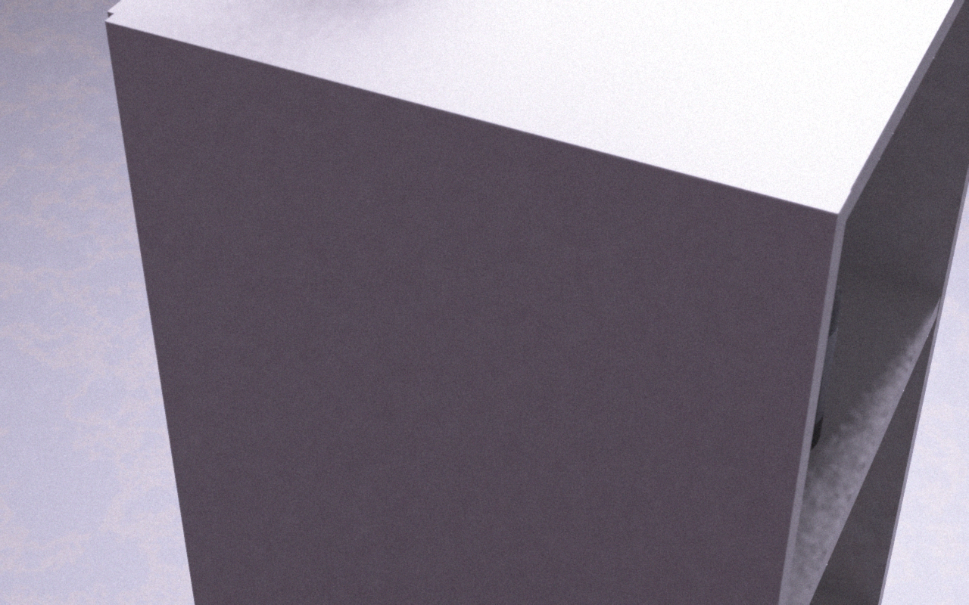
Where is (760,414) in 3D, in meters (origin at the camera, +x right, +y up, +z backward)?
(0.089, -0.036, -0.577)

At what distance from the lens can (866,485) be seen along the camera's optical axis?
92.6 centimetres

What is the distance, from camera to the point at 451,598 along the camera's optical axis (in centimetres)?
70.5

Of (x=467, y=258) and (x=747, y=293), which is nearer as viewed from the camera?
(x=747, y=293)

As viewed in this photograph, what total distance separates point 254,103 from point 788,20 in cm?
18.1

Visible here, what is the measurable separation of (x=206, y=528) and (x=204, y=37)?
0.241 m

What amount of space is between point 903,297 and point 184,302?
13.72 inches

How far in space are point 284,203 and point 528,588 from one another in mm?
178

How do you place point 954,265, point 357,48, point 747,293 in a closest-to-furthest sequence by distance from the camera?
point 747,293 → point 357,48 → point 954,265

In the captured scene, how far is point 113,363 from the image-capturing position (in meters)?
1.483

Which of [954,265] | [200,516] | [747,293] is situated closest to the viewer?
[747,293]

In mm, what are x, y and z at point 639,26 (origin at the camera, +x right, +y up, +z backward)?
(52, 93, -602)

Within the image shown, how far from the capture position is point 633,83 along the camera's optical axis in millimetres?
574

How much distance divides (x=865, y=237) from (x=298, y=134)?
0.340 metres

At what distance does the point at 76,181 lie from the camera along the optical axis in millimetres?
1683

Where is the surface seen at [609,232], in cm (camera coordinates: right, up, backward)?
(3.9, 2.2, -56.1)

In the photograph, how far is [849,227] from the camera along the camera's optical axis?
836 millimetres

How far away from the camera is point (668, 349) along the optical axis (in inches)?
22.76

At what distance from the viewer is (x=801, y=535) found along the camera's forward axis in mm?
718

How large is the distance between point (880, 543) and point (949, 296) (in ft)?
2.127

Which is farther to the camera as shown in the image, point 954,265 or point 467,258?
point 954,265

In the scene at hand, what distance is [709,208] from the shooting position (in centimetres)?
53.8

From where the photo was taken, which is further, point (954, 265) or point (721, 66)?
point (954, 265)
